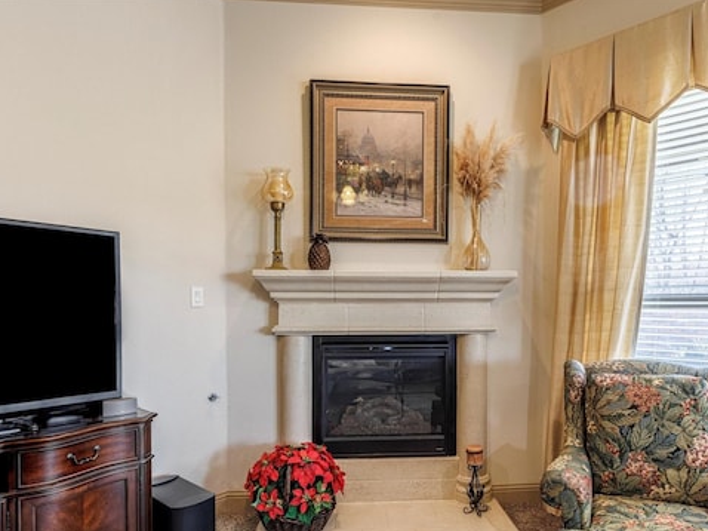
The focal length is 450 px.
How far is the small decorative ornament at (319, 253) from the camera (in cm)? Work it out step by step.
Edge pixels: (319, 233), (319, 270)
Actual span ≈ 21.9 cm
Apparent span = 270 - 233 = 37 px
Depth = focal length · actual span / apparent span = 450 · 21.9 / 37 = 266.4 cm
